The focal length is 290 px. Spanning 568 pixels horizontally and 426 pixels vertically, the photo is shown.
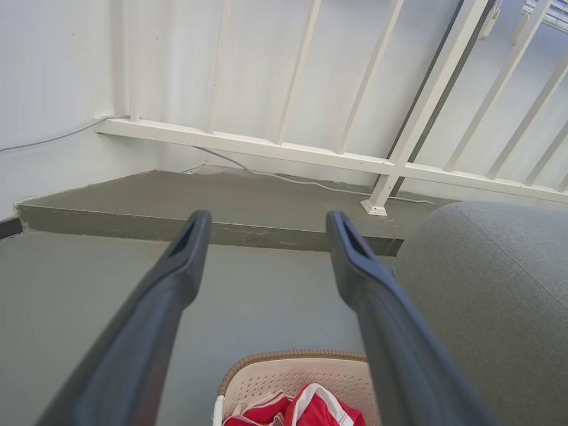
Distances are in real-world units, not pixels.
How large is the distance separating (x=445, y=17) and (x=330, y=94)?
0.404 m

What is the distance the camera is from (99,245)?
0.649 metres

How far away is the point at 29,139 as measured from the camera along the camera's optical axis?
0.531m

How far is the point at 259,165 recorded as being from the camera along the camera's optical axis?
1.001 metres

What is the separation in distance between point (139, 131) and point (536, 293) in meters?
0.823

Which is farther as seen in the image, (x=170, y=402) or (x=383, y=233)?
(x=383, y=233)

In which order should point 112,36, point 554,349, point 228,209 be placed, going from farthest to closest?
1. point 228,209
2. point 112,36
3. point 554,349

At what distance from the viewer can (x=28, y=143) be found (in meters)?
0.533

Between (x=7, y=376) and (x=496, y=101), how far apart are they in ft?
4.337

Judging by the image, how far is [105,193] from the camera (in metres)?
0.697

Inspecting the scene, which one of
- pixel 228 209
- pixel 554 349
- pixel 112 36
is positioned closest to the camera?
pixel 554 349

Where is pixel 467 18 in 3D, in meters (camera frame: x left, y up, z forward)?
(-0.449, 0.477, 0.709)

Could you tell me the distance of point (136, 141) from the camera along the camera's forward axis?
755 millimetres

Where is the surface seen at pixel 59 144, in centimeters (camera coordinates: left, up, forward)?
(49.9, 15.2, 58.9)

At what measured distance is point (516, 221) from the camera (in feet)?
1.838

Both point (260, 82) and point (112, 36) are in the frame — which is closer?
point (112, 36)

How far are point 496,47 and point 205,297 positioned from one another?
1070 millimetres

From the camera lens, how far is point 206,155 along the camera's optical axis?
95.3 cm

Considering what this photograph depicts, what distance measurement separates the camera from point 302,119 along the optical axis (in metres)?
0.983

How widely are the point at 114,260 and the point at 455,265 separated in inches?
27.72

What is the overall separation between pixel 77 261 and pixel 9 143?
27.5 cm

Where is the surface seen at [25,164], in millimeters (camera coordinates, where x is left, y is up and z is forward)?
(544, 101, 549)

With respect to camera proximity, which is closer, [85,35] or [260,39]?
[85,35]
